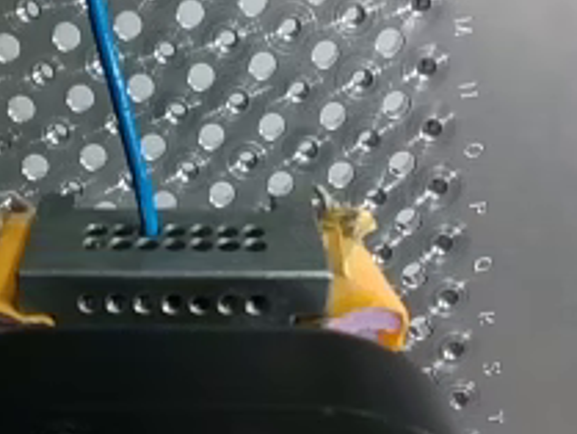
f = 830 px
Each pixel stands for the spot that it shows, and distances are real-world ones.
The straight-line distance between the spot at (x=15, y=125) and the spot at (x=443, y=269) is 6.5 in.
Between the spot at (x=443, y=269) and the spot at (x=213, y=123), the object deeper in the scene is the spot at (x=443, y=269).
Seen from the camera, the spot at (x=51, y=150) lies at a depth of 10.7 in.
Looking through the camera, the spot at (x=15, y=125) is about 10.5 in away.
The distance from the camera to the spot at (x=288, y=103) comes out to 11.0 in.
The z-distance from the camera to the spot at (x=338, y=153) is 11.4 in.
